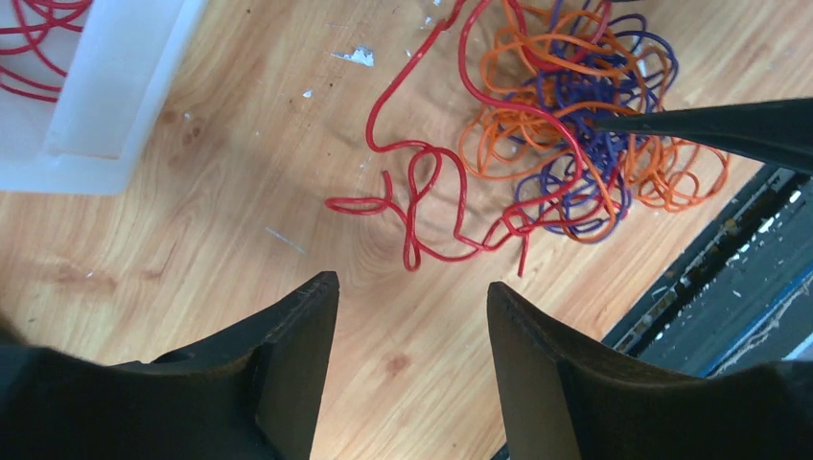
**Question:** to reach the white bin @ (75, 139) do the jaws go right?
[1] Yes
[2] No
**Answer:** [2]

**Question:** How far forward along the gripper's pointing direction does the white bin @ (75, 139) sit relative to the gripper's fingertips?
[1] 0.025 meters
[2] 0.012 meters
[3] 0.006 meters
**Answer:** [1]

